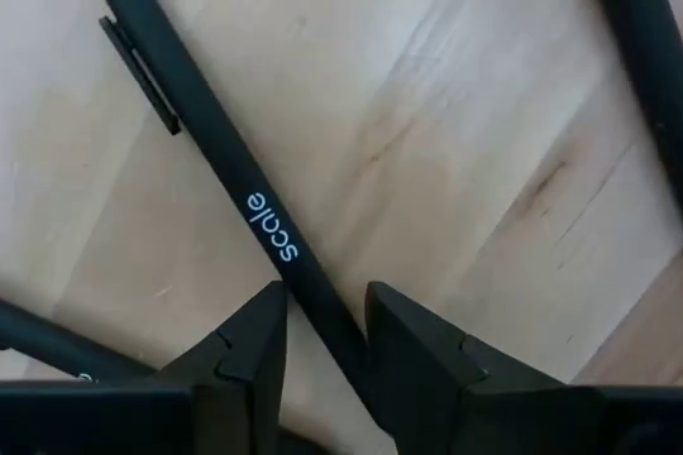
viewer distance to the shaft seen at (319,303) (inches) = 4.0
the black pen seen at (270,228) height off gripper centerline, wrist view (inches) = 0.9 up
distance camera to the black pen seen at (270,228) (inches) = 3.8
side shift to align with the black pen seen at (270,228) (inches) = 0.6 left
